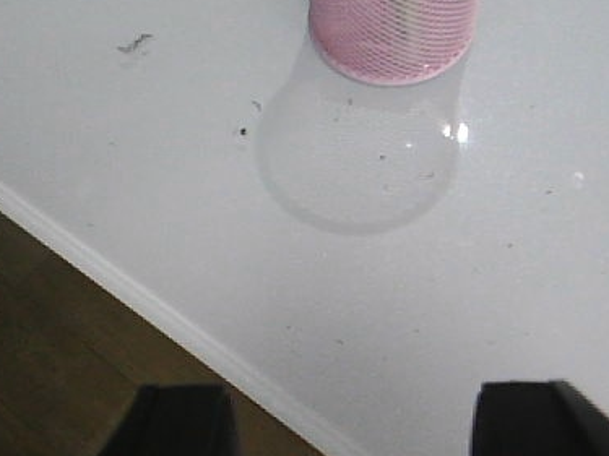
Which of the two, the spot at pixel <77, 260> or the spot at pixel <10, 284>, is further from the camera?
Answer:
the spot at pixel <10, 284>
I need the actual distance from the spot at pixel <177, 250> to the spot at pixel <275, 187>, not the on-screen one. [cm]
Answer:
5.1 centimeters
So how far away from us is the spot at pixel <523, 184> in this picture, in cm?
Answer:
35.3 centimeters
Work out how far the spot at pixel <419, 369> is from the camera's viewpoint. [cm]
Answer:
31.8 centimeters
At what distance from the camera does the spot at pixel <98, 176> appear, in cm?
Answer:
36.5 centimeters
Give the depth of the spot at pixel <275, 187> relative to the camera. [cm]
Answer:
35.8 centimeters
What is the true 3D distance from the spot at pixel <77, 260> to the spot at pixel <419, 369>, in cm?
Answer:
15.3 centimeters
